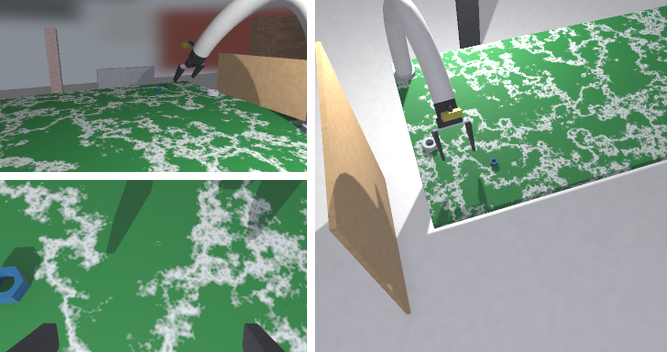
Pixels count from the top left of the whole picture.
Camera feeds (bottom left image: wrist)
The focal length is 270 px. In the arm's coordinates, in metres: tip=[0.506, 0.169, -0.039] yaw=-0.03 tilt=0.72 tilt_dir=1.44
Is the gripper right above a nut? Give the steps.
Nut: at (17, 287)
Spot straight below the gripper: (148, 347)
Offset right in the image ~ -0.100 m
Offset up in the image ~ 0.042 m
Image right, in the arm's axes = (cos(yaw), sin(yaw)) = (cos(-0.03), sin(-0.03)) = (1.000, -0.030)
Image up, in the arm's axes = (-sin(yaw), cos(yaw)) = (0.030, 1.000)
Move = offset right * image right + offset up * image up = -0.100 * (1.000, -0.030) + 0.042 * (0.030, 1.000) = (-0.099, 0.045) m
New position = tip + move = (0.506, 0.169) + (-0.099, 0.045) = (0.407, 0.214) m
Length of the move = sqrt((-0.099)**2 + 0.045**2) = 0.109 m
Lined up (within 0.02 m)? 0.109 >= 0.02, so no
